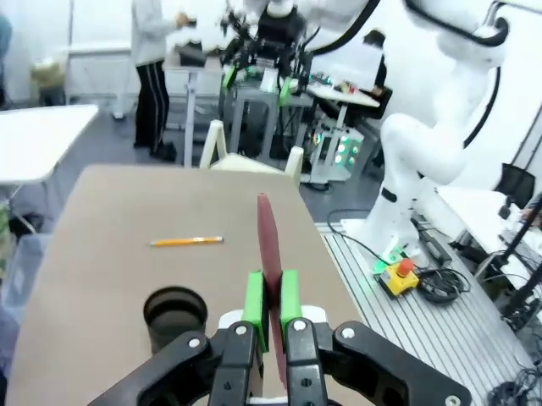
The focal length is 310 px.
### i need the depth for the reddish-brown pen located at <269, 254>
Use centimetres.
Roughly 14 cm from the viewpoint.

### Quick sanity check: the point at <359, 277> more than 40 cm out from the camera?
yes

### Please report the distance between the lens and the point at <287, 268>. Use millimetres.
The depth is 603 mm.

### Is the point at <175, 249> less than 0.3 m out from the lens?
no

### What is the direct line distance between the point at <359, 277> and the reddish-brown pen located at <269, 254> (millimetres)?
Around 730 mm.

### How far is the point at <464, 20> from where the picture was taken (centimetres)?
It's roughly 51 cm from the lens.

